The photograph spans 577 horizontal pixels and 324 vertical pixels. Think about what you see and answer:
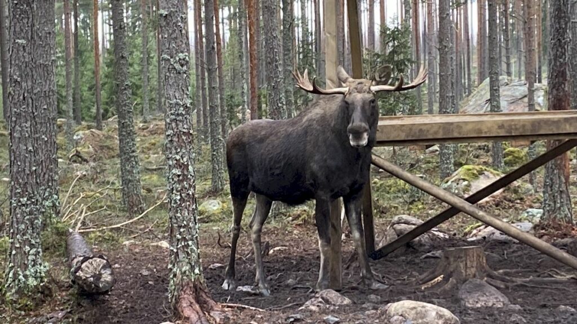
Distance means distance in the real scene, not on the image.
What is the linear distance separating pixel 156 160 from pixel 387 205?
43.8 ft

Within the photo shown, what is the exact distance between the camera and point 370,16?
36.6 m

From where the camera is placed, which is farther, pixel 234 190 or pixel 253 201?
pixel 253 201

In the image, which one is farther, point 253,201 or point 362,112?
point 253,201

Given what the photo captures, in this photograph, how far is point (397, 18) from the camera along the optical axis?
39.5m

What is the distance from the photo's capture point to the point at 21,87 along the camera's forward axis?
7.09 metres

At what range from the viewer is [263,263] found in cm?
910

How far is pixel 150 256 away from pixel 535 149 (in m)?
13.5

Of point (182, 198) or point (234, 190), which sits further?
point (234, 190)

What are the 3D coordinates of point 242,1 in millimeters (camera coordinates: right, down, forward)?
(-2096, -7342, 27781)

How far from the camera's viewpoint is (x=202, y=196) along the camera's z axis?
17.5 m

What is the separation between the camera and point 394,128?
7305mm

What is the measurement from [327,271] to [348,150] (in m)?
1.47

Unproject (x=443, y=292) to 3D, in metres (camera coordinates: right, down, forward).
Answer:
(1.75, 1.48, 6.86)

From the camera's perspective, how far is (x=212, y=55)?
17672 mm

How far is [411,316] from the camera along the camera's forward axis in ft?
18.1

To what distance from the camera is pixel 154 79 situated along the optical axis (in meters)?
43.1

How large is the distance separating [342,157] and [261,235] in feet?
16.2

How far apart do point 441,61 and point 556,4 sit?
5095mm

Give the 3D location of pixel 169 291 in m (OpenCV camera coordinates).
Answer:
(-1.18, 1.30, 6.08)

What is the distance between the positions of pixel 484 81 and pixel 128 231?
2293cm

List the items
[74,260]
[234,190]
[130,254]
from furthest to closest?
[130,254] → [234,190] → [74,260]

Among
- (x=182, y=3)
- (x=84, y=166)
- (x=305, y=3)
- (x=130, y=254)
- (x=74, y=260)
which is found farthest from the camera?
(x=305, y=3)
